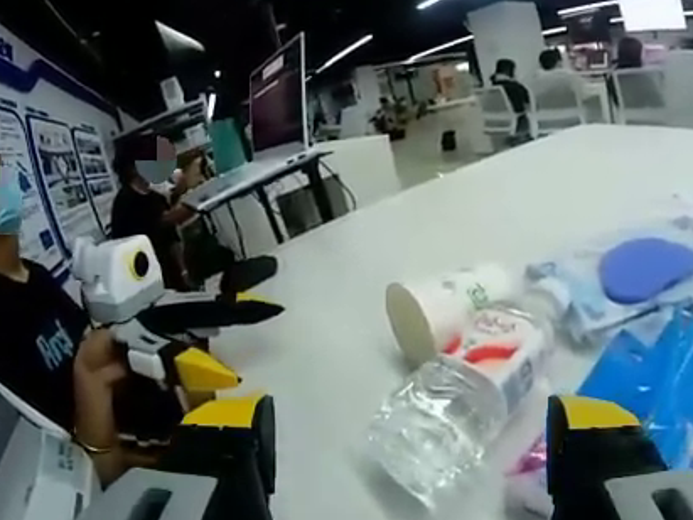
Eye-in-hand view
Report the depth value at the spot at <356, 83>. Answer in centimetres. 480.5
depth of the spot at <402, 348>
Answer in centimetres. 28.1
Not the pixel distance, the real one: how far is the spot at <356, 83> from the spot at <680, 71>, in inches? 183.4
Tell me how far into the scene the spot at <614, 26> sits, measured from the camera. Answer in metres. 2.164
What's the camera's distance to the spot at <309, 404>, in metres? 0.274
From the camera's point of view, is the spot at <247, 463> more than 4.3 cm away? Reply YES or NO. YES
